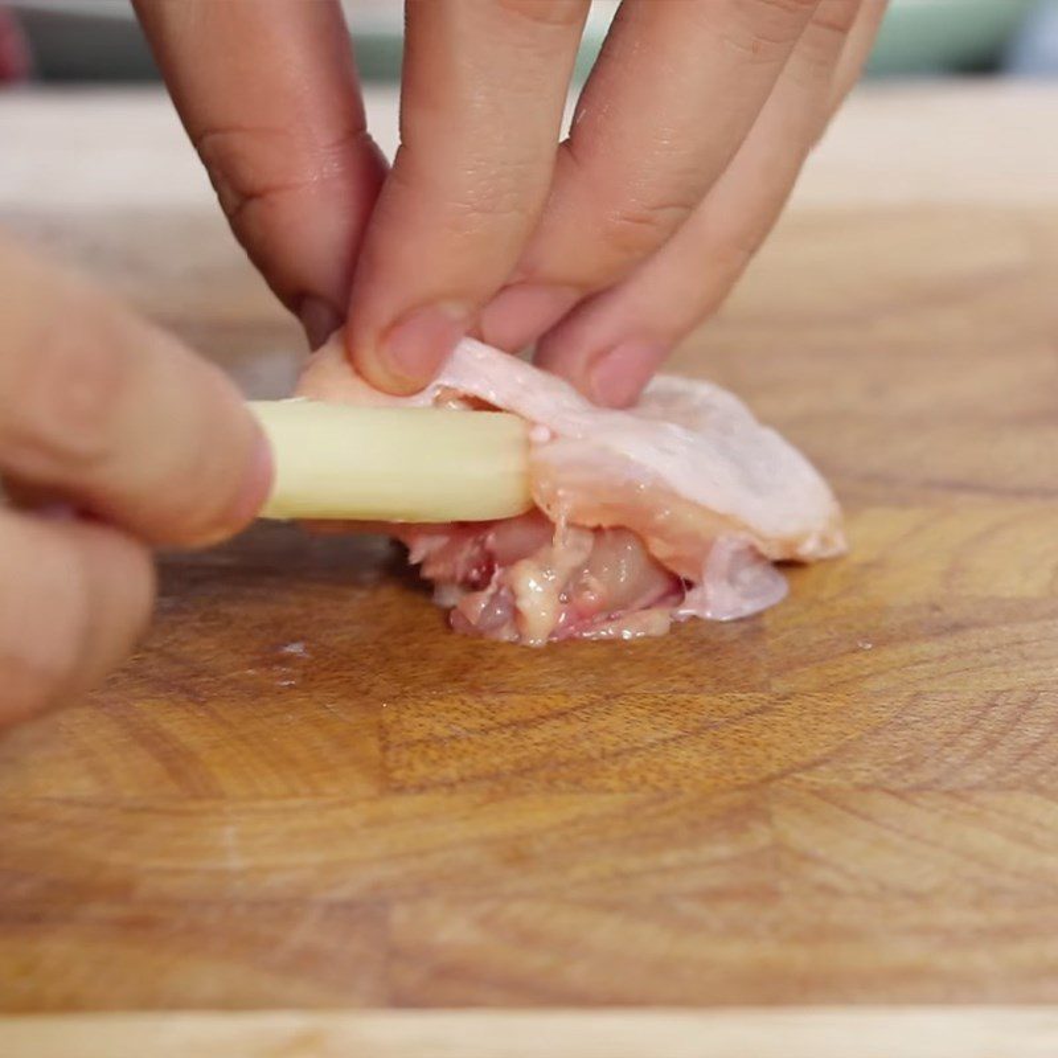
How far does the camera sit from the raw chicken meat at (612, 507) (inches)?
10.8 in
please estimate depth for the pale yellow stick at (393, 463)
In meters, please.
0.256 m
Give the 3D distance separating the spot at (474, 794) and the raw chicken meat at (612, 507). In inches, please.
1.7 in
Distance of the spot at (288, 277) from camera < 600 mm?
yes
